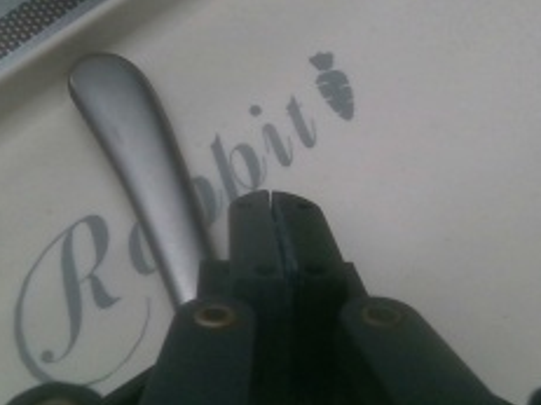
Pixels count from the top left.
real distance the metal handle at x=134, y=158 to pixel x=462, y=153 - 3.1 inches
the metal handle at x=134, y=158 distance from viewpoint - 4.4 inches
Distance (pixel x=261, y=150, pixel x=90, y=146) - 1.6 inches
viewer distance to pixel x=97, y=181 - 4.5 inches
